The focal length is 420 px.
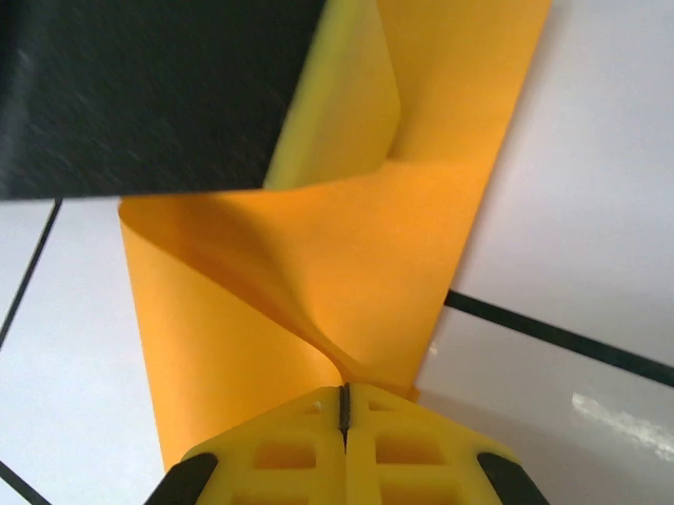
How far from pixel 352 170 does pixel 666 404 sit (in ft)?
0.251

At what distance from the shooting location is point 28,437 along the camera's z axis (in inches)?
5.20

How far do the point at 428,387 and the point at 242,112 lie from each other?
0.234ft

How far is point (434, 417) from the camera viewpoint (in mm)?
74

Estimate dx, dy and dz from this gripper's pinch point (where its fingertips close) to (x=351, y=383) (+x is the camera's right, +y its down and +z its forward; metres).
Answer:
(0.001, -0.007, -0.003)

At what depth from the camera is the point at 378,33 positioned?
0.068 meters

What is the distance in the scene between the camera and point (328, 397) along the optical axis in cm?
8.3

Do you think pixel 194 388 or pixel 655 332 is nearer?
pixel 655 332

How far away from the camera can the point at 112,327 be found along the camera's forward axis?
12.9 centimetres

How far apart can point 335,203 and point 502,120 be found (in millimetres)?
45

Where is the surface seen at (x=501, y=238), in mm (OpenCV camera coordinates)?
(38, -4, 96)

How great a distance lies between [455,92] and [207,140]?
71 millimetres

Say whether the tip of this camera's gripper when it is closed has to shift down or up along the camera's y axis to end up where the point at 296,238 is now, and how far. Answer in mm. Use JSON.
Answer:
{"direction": "up", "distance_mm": 39}

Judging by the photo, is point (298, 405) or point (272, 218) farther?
point (272, 218)

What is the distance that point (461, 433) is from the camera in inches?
2.68

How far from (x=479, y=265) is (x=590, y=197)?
0.092 ft

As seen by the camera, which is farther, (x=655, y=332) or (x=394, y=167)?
(x=394, y=167)

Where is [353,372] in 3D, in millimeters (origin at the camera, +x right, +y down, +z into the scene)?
(4, 28, 100)

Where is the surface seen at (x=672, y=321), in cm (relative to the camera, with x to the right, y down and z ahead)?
(6.7, 1.3, 8.2)

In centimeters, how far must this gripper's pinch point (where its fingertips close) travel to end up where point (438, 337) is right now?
2.7

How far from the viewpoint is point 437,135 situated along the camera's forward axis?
0.103 metres

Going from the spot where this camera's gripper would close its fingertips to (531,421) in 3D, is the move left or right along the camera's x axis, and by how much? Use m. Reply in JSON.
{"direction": "right", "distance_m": 0.039}

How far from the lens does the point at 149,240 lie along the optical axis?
12.0 cm

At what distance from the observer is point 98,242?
0.137m

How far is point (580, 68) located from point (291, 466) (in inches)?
4.19
